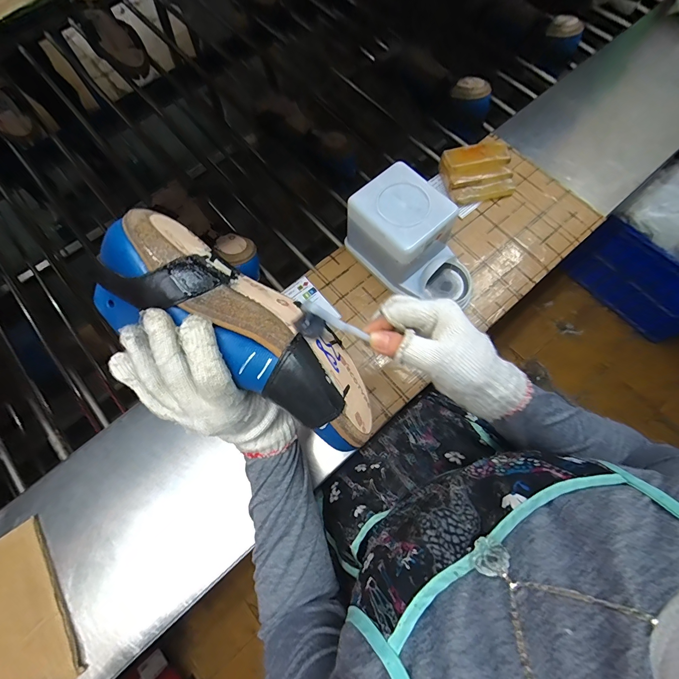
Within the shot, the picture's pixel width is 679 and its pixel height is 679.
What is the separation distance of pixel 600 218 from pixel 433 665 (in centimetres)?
62.4

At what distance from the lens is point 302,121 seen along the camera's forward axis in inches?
23.19

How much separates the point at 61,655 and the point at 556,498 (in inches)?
20.27

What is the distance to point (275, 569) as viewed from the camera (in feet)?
1.037

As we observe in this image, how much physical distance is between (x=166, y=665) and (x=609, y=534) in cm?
127.8

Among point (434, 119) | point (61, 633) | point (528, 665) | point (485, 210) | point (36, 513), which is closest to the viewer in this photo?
point (528, 665)

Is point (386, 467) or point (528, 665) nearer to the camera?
point (528, 665)

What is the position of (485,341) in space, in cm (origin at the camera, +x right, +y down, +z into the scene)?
(12.3, 0.2, 28.9)

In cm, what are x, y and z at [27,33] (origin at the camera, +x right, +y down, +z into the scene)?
(-70.9, -69.4, 77.5)

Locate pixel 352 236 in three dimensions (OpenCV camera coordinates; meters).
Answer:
(0.018, -0.145, 0.479)

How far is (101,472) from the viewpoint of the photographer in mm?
429

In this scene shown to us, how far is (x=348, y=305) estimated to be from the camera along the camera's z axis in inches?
19.28

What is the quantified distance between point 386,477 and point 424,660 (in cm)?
25.3

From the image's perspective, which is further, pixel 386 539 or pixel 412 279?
pixel 412 279

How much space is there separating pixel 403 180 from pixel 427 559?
0.404 metres

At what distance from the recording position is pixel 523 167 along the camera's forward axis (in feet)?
1.852

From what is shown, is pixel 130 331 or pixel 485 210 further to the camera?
pixel 485 210

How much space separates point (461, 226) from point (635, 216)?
935 mm

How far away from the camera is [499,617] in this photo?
0.172m

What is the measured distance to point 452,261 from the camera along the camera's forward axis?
1.554 feet

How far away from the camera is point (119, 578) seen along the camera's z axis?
0.392 metres

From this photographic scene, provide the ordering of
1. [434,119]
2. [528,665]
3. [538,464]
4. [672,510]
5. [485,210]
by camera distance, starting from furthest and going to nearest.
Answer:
[434,119]
[485,210]
[538,464]
[672,510]
[528,665]

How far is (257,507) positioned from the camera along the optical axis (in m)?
0.327
